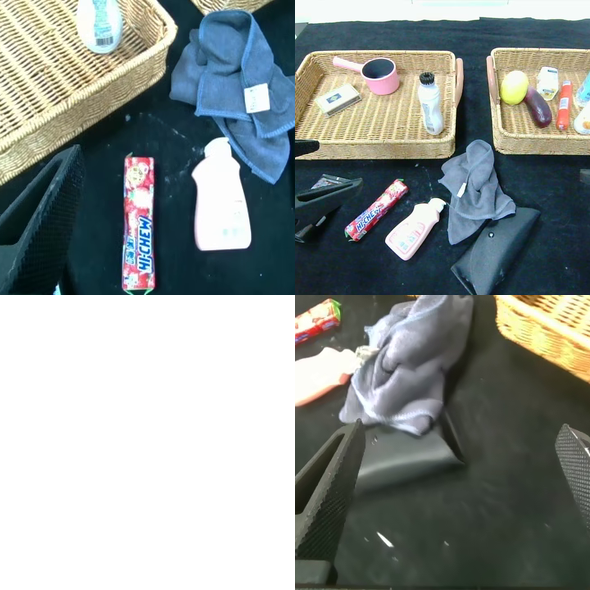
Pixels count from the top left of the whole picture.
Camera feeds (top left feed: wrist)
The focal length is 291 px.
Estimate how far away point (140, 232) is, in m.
0.272
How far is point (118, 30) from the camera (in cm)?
31.6
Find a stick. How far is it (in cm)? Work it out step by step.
Pixel: (139, 223)
Edge pixels: (138, 157), (138, 290)
Size in the image = 290 - 157 = 133 px
Physical size ≈ 12.5 cm
Distance from the camera = focal length * physical size / size in the image = 291 * 12.5 / 133 = 27.3 cm
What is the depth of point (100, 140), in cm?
31.4
